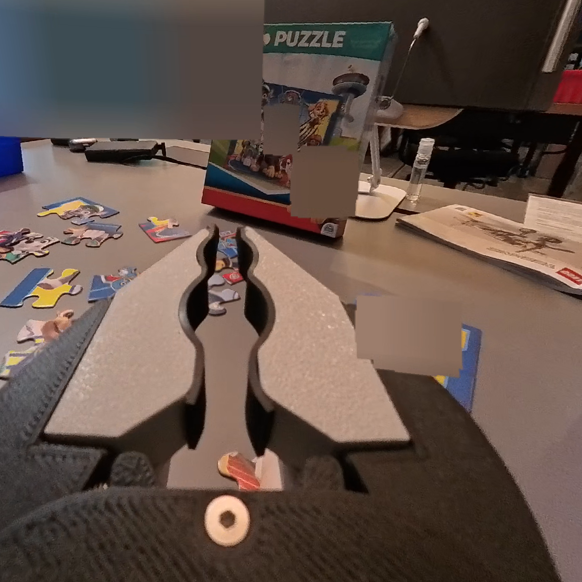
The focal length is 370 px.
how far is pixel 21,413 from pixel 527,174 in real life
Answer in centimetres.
415.5
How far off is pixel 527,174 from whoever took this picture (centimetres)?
353.9
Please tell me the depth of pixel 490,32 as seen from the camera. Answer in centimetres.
38.1
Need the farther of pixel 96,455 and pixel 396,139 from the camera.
pixel 396,139
